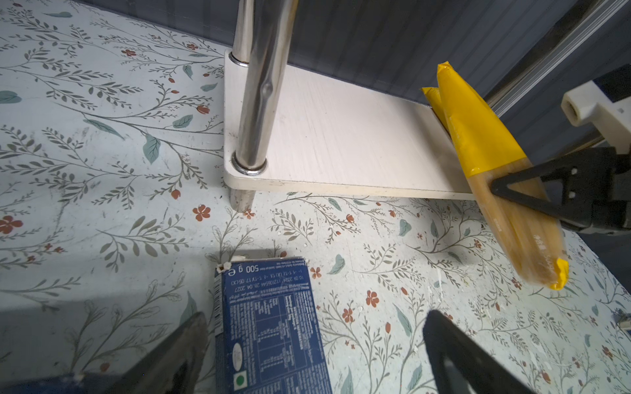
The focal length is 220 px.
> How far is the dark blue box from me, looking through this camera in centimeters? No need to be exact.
16 centimeters.
